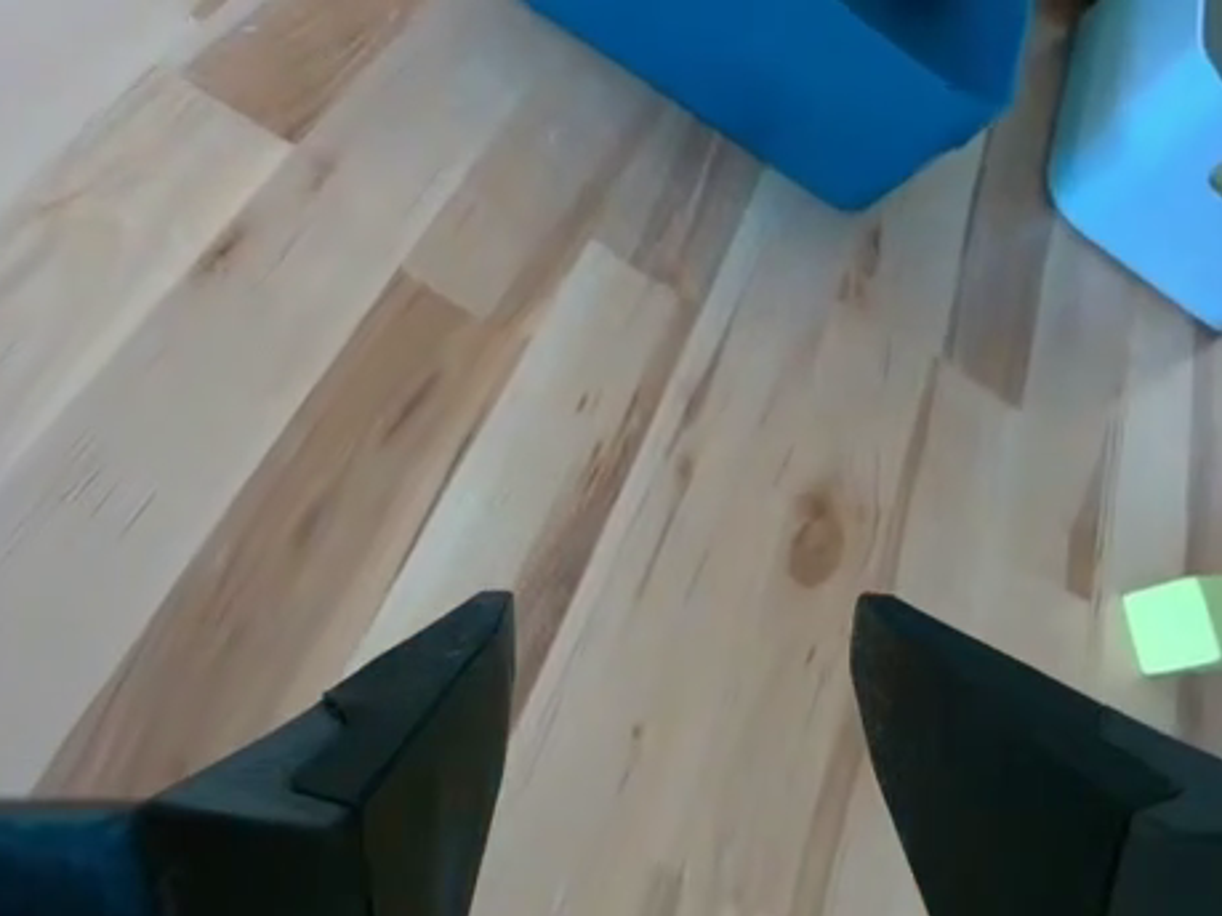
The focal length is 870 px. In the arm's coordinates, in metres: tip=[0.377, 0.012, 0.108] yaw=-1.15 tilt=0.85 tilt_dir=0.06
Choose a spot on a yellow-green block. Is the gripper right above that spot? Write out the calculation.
Yellow-green block: pixel (1196, 616)
Going straight down, the gripper lands at: (481, 755)
Gap right in the picture ≈ 0.240 m
Gap up in the picture ≈ 0.055 m
Picture right, in the arm's axes = (cos(yaw), sin(yaw)) = (cos(-1.15), sin(-1.15)) = (0.408, -0.913)
Picture up, in the arm's axes = (-sin(yaw), cos(yaw)) = (0.913, 0.408)
Move = gap right × picture right + gap up × picture up = 0.240 × (0.408, -0.913) + 0.055 × (0.913, 0.408) = (0.148, -0.197) m
New position = tip + move = (0.377, 0.012) + (0.148, -0.197) = (0.525, -0.185) m
Distance to move = √(0.148² + (-0.197)²) = 0.246 m
Lined up (within 0.02 m)? 0.246 ≥ 0.02, so no
